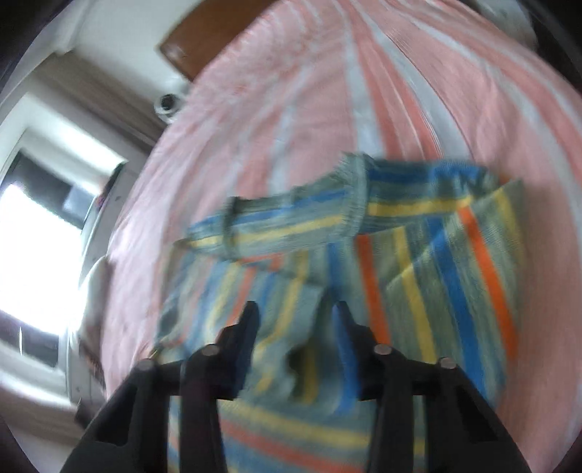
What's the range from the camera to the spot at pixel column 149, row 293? Roughly 12.3 inches from the viewpoint.
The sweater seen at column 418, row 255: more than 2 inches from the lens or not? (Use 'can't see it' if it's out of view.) Yes.
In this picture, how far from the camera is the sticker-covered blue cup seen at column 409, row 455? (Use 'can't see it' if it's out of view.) can't see it
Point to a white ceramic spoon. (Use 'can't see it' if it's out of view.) can't see it
